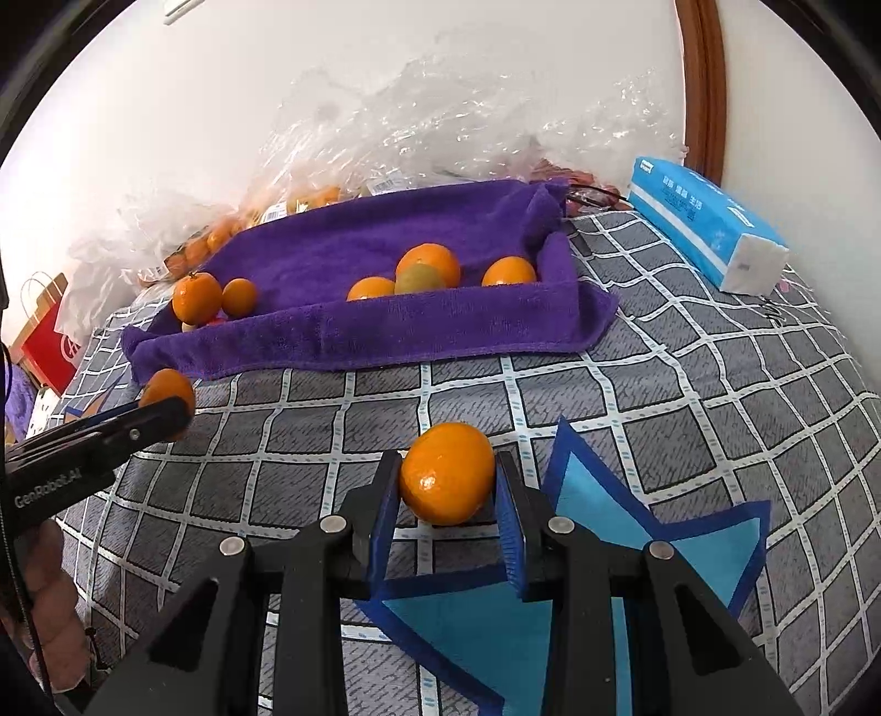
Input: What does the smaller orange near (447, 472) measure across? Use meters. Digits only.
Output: 0.031
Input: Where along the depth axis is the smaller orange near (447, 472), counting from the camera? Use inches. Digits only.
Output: 4.0
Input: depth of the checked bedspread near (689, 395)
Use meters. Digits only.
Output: 0.132
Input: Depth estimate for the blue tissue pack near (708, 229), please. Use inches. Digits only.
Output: 7.2
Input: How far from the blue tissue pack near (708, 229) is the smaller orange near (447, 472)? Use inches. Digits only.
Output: 10.1
